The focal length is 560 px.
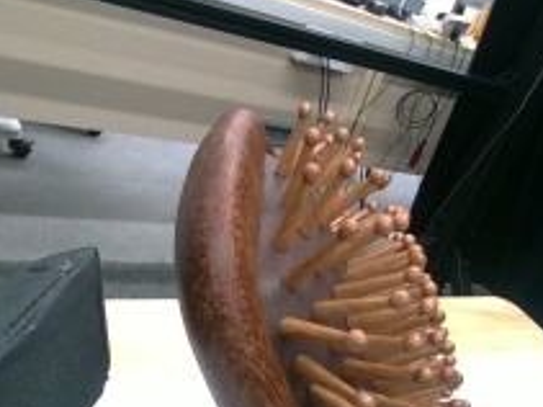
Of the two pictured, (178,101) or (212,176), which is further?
(178,101)

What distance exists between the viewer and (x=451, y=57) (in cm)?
151.6

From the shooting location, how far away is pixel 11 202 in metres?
1.522

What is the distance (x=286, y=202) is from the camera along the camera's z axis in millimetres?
93

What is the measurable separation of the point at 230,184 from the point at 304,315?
23 millimetres

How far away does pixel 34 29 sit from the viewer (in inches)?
46.12

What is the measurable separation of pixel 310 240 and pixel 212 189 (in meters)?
0.018

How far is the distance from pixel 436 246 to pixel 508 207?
0.204 metres

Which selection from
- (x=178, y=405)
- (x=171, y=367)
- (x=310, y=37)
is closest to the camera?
(x=178, y=405)

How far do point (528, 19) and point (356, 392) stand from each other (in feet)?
4.428

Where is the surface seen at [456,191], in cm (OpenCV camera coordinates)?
(46.2, -2.8, 137.6)

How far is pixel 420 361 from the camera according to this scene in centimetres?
7.8

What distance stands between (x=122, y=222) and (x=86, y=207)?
11.5 centimetres

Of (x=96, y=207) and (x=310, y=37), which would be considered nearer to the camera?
(x=310, y=37)

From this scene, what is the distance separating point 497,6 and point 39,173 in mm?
1318

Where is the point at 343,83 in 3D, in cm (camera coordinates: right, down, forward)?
(19.1, -31.2, 148.2)

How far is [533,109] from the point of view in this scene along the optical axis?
1.268 meters

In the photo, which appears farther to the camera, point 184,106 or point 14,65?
point 184,106

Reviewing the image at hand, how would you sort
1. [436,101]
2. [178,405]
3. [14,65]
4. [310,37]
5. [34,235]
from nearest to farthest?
[178,405] < [310,37] < [14,65] < [34,235] < [436,101]

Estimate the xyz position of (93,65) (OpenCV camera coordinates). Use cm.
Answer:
(-38.5, -29.8, 125.3)

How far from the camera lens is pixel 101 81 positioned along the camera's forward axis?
50.36 inches

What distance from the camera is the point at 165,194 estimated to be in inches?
71.42

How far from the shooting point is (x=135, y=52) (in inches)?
49.71
